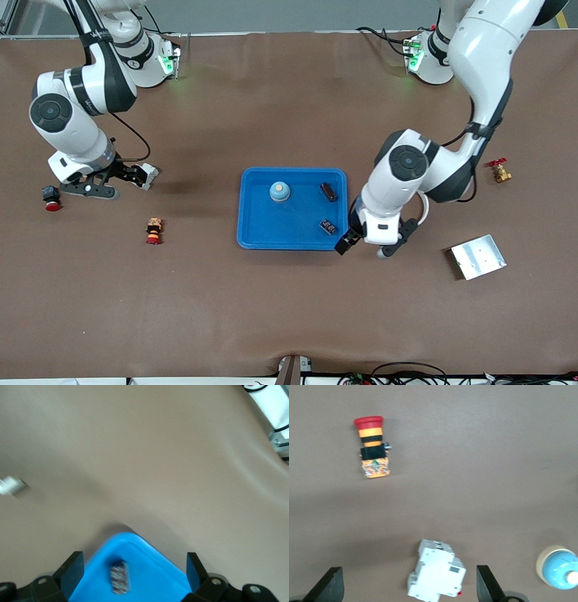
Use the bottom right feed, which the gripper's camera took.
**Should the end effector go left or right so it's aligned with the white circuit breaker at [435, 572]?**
right

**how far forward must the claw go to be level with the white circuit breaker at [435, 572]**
roughly 13.8 cm

